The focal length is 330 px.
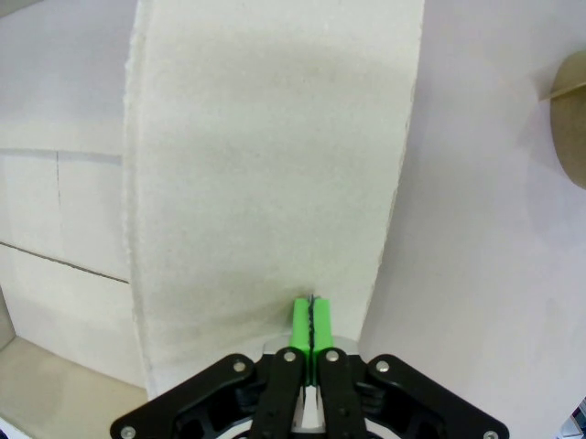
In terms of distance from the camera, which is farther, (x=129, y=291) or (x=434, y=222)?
(x=129, y=291)

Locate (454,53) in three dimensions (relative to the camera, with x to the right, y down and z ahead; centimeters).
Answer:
(9.8, -10.6, 16.2)

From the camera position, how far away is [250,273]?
0.445 ft

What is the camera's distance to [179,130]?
0.108 metres

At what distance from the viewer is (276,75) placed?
0.358 feet

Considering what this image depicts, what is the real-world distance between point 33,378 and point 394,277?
1.165ft

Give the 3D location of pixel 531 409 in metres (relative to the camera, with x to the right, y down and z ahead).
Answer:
(0.269, 0.205, 0.254)

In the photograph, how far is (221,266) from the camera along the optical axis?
131mm

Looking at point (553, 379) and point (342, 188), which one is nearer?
point (342, 188)

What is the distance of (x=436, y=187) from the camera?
0.190m

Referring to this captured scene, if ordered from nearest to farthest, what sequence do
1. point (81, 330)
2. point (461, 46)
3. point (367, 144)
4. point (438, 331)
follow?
point (367, 144) → point (461, 46) → point (438, 331) → point (81, 330)

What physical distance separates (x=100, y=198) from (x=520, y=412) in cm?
45.4

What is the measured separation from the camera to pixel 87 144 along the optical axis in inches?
7.56

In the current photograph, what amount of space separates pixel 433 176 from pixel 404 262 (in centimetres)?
6.0

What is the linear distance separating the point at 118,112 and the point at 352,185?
0.159 meters

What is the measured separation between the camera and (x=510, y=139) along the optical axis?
17.5cm

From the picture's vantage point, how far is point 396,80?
4.74 inches

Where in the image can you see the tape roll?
(571, 119)
